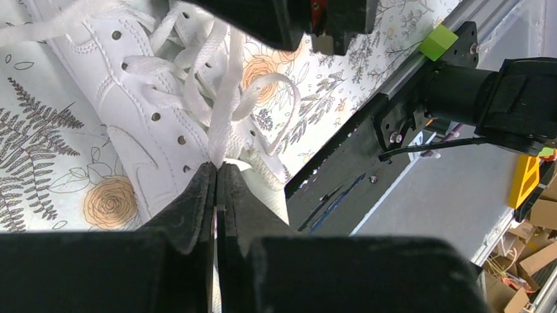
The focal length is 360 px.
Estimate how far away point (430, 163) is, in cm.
49.2
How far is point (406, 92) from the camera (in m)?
0.399
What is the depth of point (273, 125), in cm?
31.4
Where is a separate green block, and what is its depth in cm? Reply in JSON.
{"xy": [437, 42], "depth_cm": 39.3}
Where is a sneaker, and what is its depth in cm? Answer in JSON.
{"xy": [153, 65], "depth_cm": 15.0}
